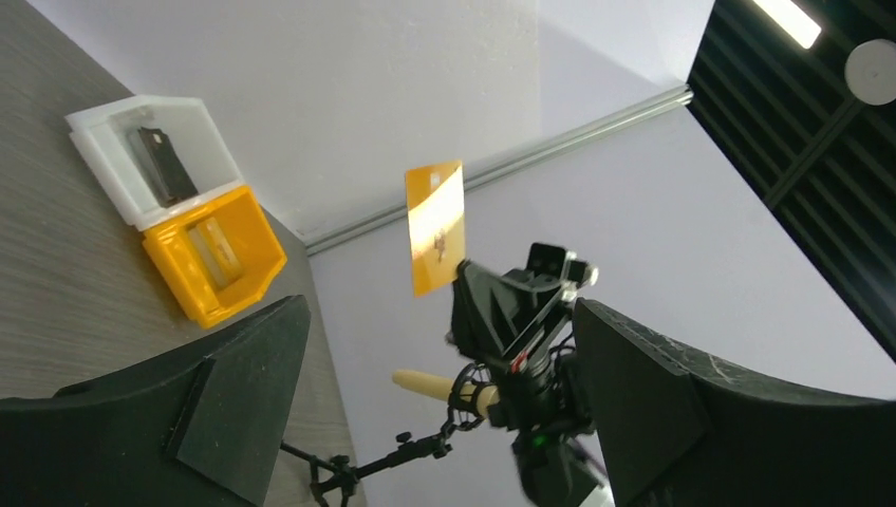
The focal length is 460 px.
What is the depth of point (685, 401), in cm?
8.1
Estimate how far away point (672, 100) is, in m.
0.981
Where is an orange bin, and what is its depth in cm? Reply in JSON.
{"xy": [216, 250], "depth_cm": 59.7}
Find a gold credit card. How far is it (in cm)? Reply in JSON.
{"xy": [433, 182], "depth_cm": 29.1}
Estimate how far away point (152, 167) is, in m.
0.535
